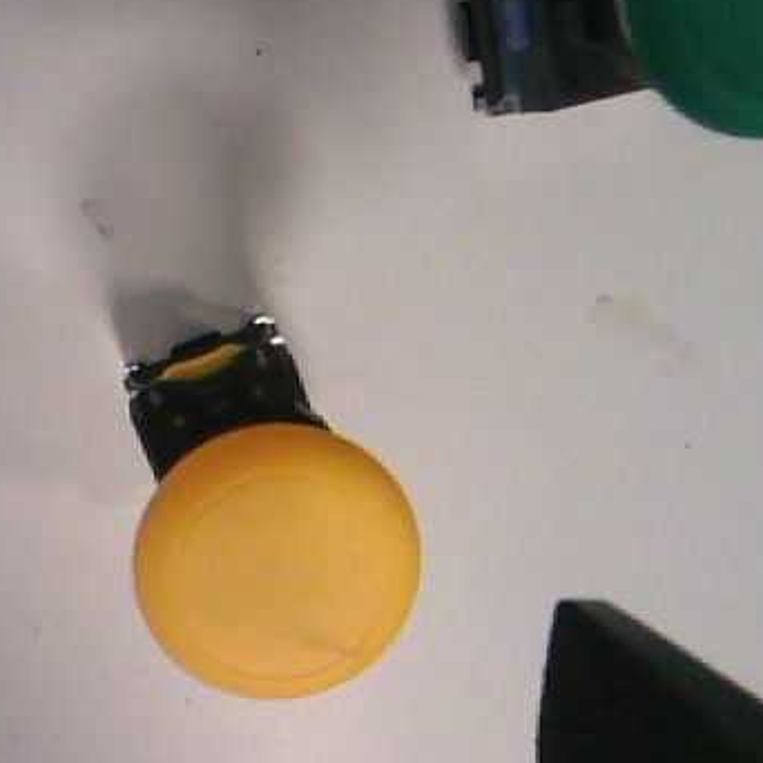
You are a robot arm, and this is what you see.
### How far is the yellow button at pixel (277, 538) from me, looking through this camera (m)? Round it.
0.14 m

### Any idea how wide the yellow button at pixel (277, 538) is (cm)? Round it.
4 cm

